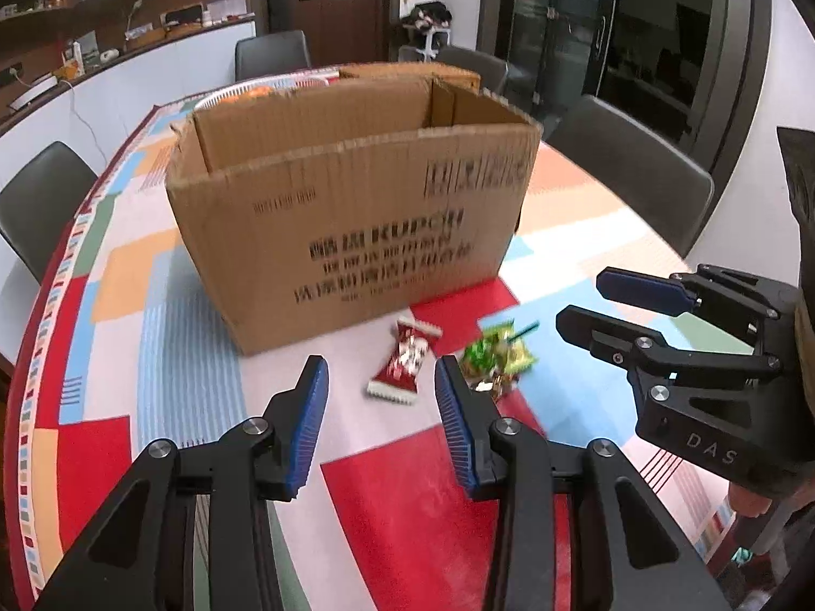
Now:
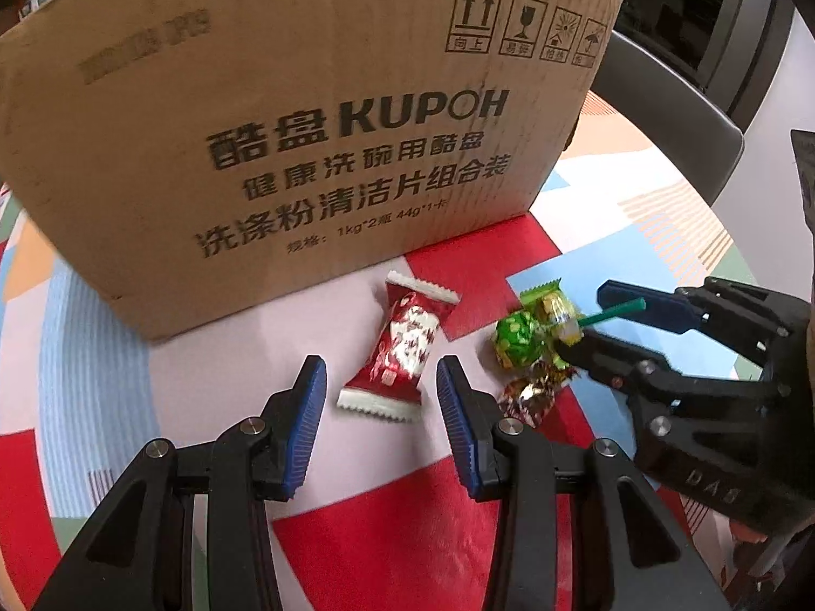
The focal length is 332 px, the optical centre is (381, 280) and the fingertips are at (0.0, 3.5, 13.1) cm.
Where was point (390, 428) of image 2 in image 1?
[398, 407]
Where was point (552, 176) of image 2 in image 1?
[513, 249]
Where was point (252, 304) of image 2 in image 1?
[317, 333]
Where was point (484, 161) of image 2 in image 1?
[454, 249]
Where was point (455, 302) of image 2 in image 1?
[439, 334]
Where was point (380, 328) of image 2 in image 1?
[392, 348]
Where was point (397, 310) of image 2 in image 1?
[403, 338]
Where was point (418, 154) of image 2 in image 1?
[413, 249]
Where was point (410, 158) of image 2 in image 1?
[408, 251]
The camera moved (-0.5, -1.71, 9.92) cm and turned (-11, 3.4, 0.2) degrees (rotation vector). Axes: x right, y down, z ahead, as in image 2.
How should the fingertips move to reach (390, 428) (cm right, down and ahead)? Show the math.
In image 1: (398, 407)
Lens distortion: small
Corrected for the turn = (398, 407) rotated by (11, -3.4, -0.2) degrees = (378, 338)
Parallax in y = 338 - 428 = -90 px
Pixels from centre = 338 - 280 = 58 px
Depth = (focal length · move down - pixels from centre · move ahead) / parallax = (332 · (-1.71) - 58 · 9.92) / (-90) = (-567.72 - 575.36) / (-90) = -1143.08 / (-90) = 12.7 cm
Right of the camera ≈ 0.4 cm
Down from the camera ≈ 6.1 cm
Offset = (right, down, depth) - fingertips = (0.4, 6.1, 12.7) - (0.0, 3.5, 13.1) = (0.4, 2.6, -0.4) cm
Between the fingers? no
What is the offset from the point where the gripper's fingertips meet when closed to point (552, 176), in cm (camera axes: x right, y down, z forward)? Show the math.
In image 1: (513, 249)
Lens distortion: too large to triangulate
Depth by eye ≈ 22.6 cm
Right of the camera ≈ 13.4 cm
Down from the camera ≈ -8.2 cm
Offset = (right, down, depth) - fingertips = (13.4, -8.2, 22.6) - (0.0, 3.5, 13.1) = (13.4, -11.7, 9.5) cm
Between the fingers? no
